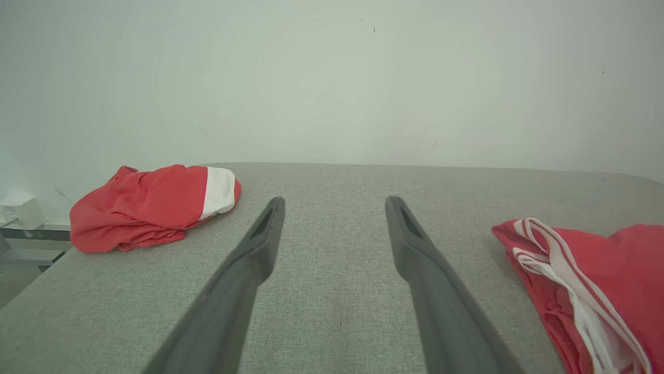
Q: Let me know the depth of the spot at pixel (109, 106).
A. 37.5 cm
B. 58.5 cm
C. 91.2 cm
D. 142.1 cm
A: B.
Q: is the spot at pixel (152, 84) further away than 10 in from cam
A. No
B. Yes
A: B.
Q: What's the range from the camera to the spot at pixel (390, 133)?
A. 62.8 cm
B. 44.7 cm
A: A.
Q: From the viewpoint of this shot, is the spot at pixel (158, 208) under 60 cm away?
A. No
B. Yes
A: B.
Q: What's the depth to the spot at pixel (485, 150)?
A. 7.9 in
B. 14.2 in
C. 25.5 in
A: C.
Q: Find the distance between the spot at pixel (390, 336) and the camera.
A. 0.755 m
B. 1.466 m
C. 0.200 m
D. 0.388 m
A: C.
